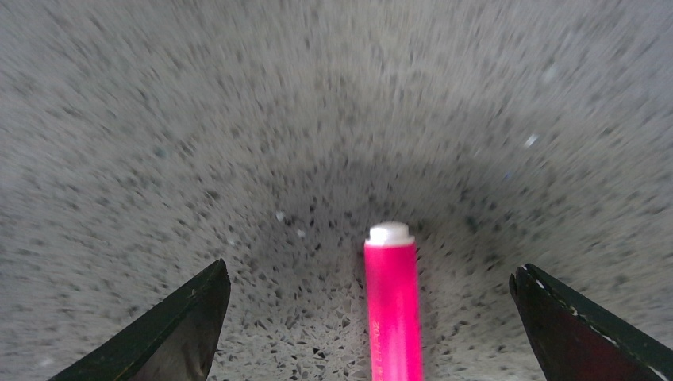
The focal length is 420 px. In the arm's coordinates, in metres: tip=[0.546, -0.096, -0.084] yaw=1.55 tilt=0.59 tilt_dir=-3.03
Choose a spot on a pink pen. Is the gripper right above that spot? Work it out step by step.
Pink pen: at (393, 309)
Going straight down, the gripper lands at: (367, 261)
Offset right in the image ≈ 0.006 m
Offset up in the image ≈ -0.016 m
Image right, in the arm's axes = (cos(yaw), sin(yaw)) = (cos(1.55), sin(1.55)) = (0.021, 1.000)
Image up, in the arm's axes = (-sin(yaw), cos(yaw)) = (-1.000, 0.021)
Move = offset right * image right + offset up * image up = 0.006 * (0.021, 1.000) + (-0.016) * (-1.000, 0.021) = (0.016, 0.006) m
Target = tip + move = (0.546, -0.096) + (0.016, 0.006) = (0.562, -0.090) m
Length of the move = sqrt(0.016^2 + 0.006^2) = 0.017 m
Lined up (within 0.02 m)? 0.017 < 0.02, so yes
